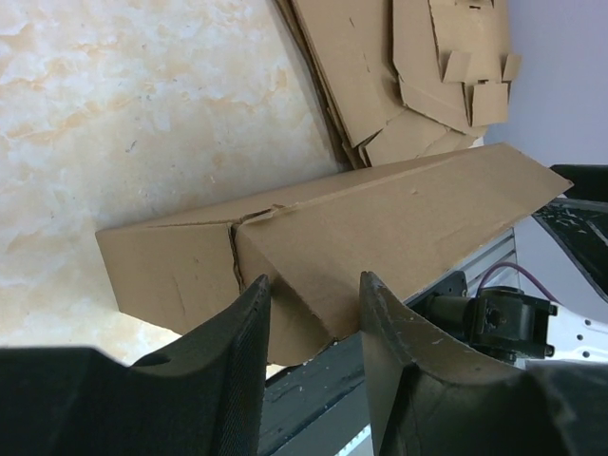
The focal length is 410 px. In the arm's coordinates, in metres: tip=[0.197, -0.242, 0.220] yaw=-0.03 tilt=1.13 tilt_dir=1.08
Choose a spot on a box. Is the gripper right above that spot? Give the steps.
Box: at (395, 218)
Spot straight below the gripper: (312, 281)
Offset right in the picture ≈ 0.058 m
Offset up in the picture ≈ 0.028 m
Picture right, in the arm's axes = (cos(yaw), sin(yaw)) = (cos(-0.03), sin(-0.03)) = (1.000, -0.030)
Picture up, in the arm's axes = (-sin(yaw), cos(yaw)) = (0.030, 1.000)
Move = offset right × picture right + offset up × picture up = 0.058 × (1.000, -0.030) + 0.028 × (0.030, 1.000) = (0.059, 0.026) m
Target = tip + move = (0.197, -0.242) + (0.059, 0.026) = (0.256, -0.216) m
Distance to move = √(0.059² + 0.026²) = 0.064 m
Lined up (within 0.02 m)? 0.064 ≥ 0.02, so no
